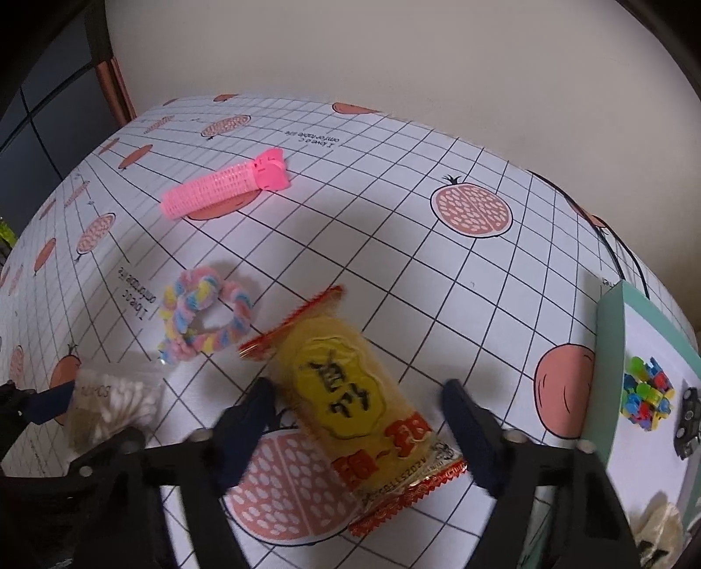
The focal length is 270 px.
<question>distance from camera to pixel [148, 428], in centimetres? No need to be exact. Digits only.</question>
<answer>10</answer>
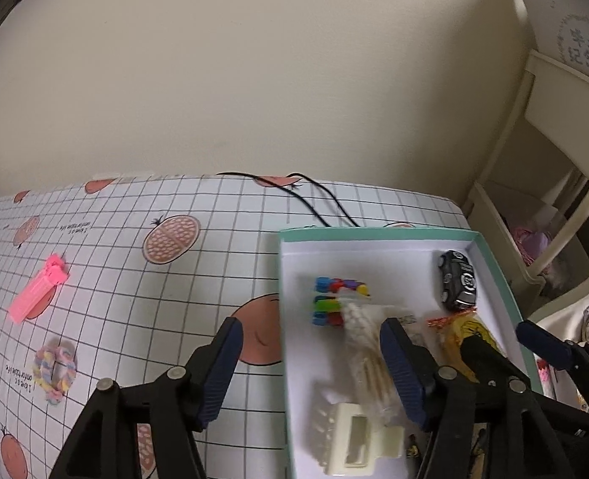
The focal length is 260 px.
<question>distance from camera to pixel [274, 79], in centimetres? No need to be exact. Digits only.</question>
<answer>30</answer>
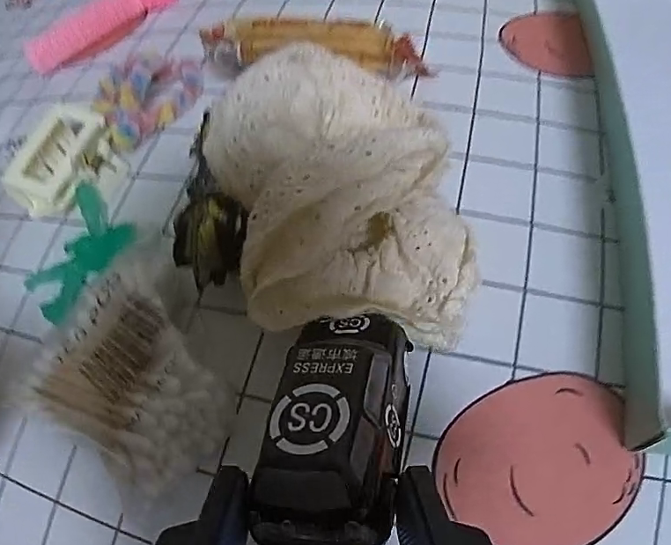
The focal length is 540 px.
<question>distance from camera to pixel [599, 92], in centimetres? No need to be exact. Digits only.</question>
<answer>21</answer>
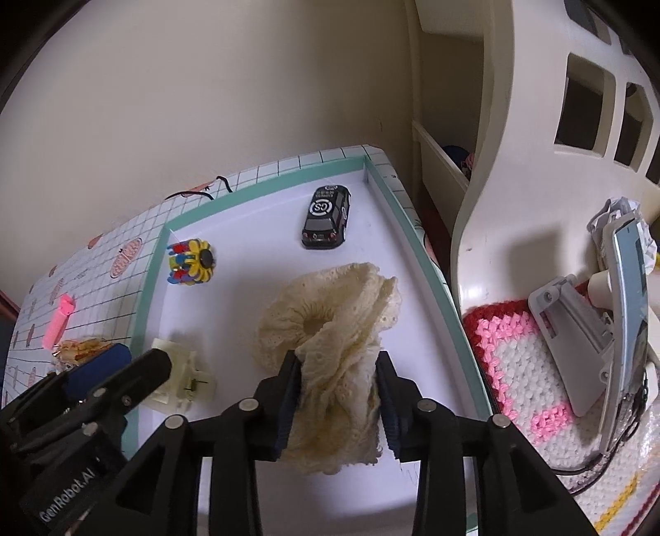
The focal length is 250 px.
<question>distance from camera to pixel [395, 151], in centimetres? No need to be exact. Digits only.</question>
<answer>38</answer>
